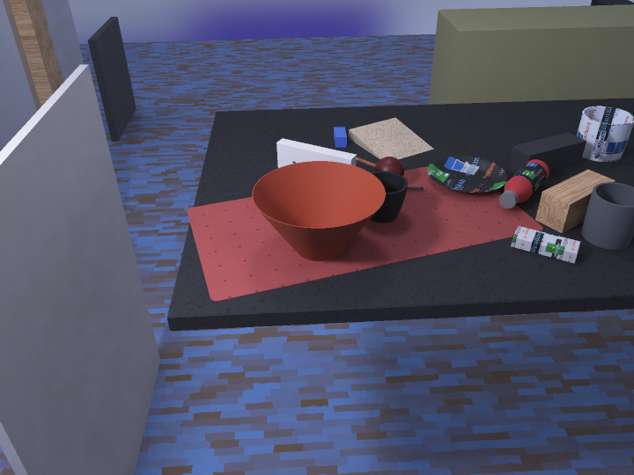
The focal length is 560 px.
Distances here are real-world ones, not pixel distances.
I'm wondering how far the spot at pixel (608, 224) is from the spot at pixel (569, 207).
6.4cm

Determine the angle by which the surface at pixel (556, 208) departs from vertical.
0°

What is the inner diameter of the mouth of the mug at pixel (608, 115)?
9.3cm

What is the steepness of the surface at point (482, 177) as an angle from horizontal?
0°

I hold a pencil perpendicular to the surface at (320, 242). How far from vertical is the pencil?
59°

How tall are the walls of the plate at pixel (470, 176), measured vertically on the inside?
1.2cm

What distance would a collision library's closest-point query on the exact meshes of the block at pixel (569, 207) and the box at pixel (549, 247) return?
4.4cm

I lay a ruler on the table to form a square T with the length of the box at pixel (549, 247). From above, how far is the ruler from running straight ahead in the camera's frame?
29°

